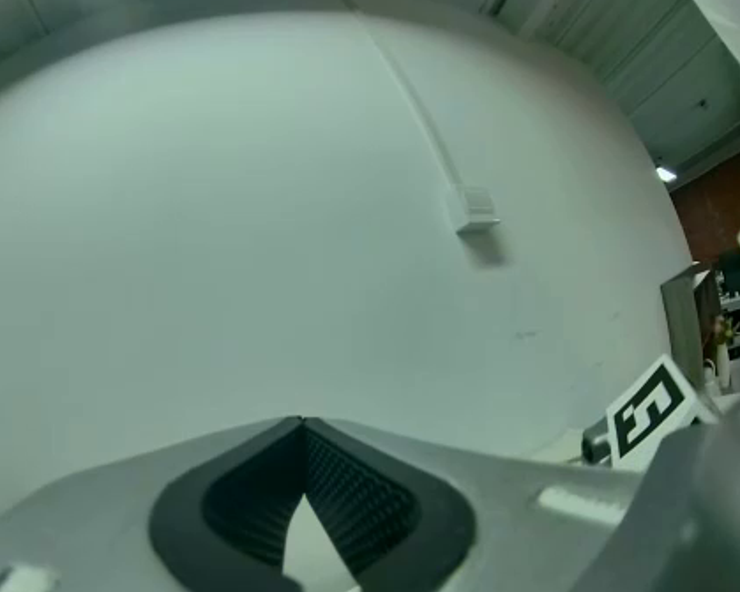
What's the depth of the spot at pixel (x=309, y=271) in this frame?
16.4 inches, roughly.
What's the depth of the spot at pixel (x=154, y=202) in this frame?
13.9 inches, roughly.
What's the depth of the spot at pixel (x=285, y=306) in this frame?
15.5 inches, roughly.
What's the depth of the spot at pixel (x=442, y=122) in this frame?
23.3 inches, roughly.
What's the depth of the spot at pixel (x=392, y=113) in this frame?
21.8 inches, roughly.
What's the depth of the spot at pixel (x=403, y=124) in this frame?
21.8 inches, roughly.
